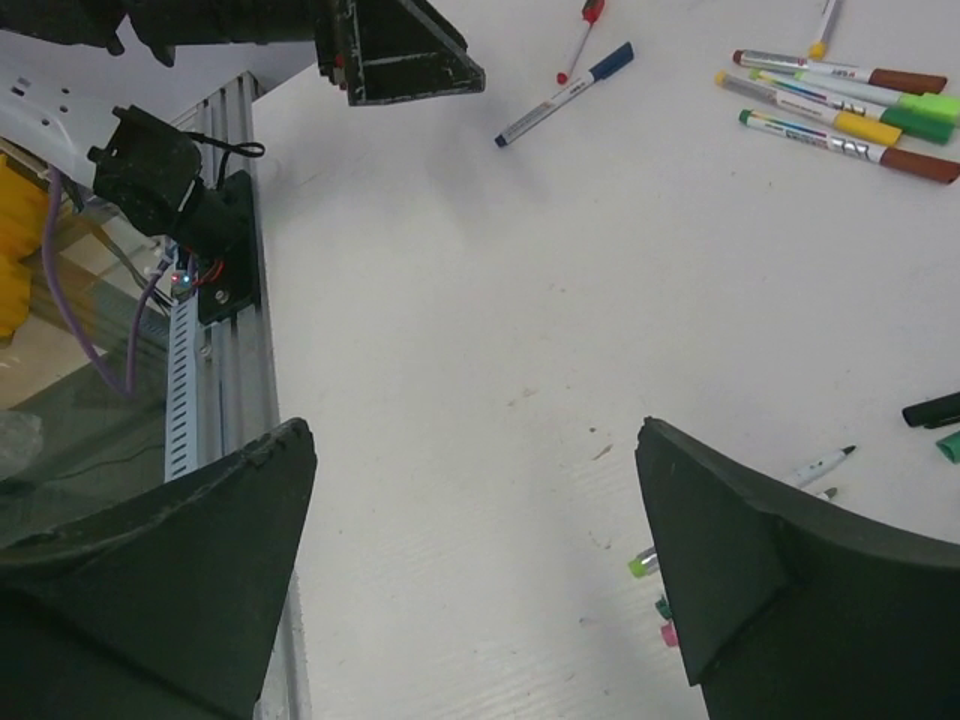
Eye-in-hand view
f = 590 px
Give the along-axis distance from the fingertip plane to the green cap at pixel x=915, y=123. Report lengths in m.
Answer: approx. 0.267 metres
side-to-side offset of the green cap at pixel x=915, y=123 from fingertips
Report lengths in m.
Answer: right 0.273 metres
